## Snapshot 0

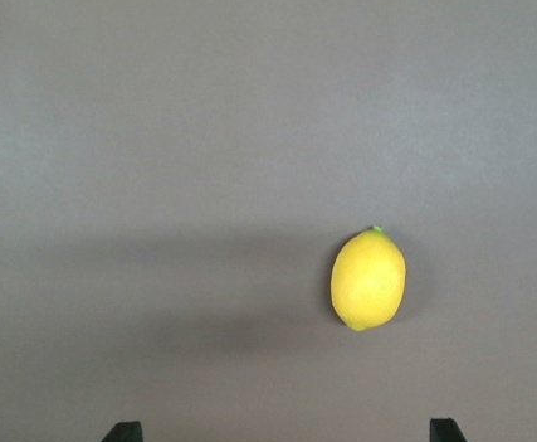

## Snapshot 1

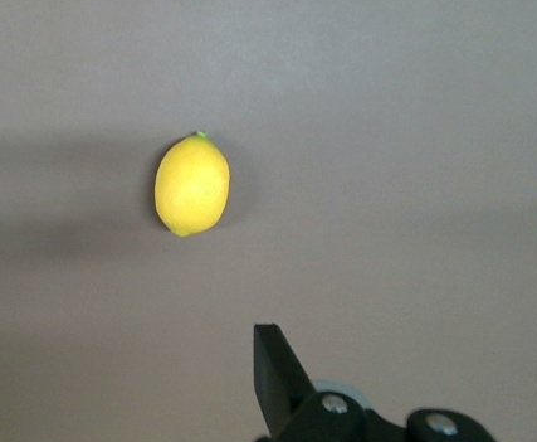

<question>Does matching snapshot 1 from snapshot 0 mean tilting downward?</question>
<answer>yes</answer>
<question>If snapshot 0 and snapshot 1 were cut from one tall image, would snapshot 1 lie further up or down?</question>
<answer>down</answer>
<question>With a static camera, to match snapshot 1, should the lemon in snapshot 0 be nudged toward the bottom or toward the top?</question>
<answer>toward the top</answer>
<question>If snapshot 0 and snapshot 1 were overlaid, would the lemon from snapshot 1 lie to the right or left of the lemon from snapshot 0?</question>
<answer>left</answer>
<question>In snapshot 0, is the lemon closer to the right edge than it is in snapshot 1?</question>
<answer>yes</answer>
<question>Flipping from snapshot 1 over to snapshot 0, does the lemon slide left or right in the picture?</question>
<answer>right</answer>
